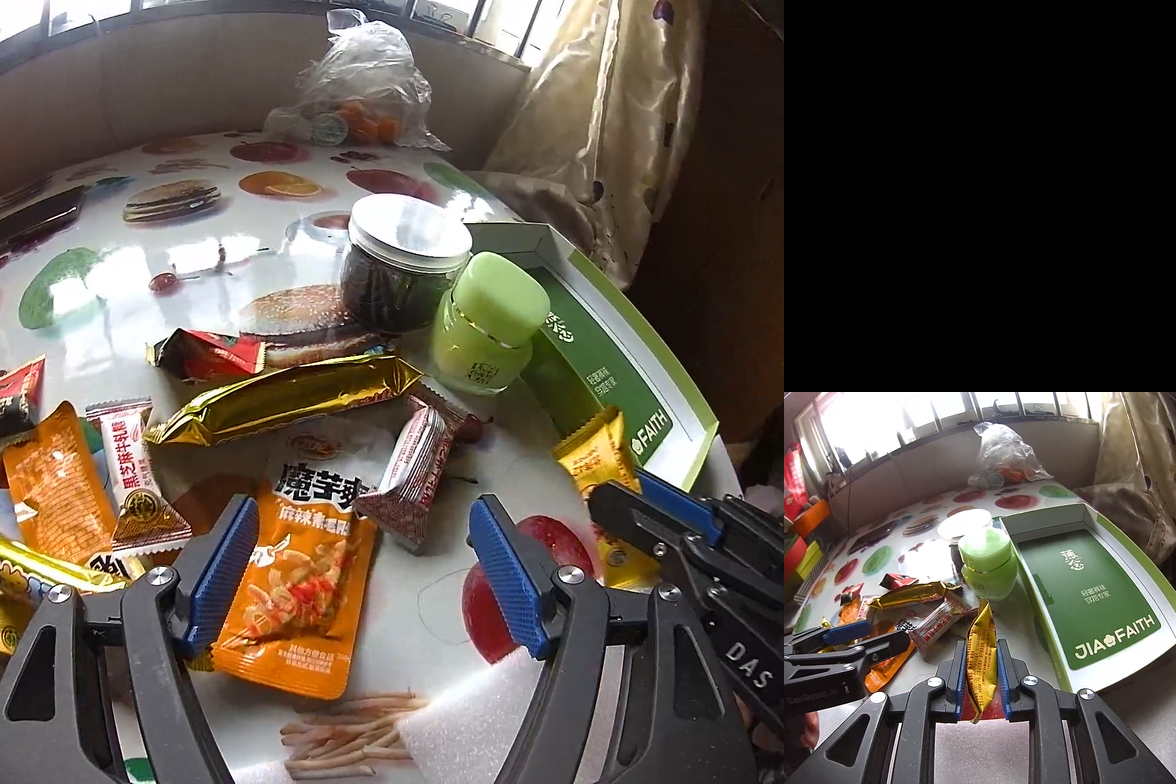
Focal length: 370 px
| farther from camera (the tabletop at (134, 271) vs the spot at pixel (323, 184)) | the spot at pixel (323, 184) |
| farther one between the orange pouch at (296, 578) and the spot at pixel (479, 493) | the spot at pixel (479, 493) |
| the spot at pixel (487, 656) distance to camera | 12.9 centimeters |
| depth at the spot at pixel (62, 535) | 9.8 centimeters |
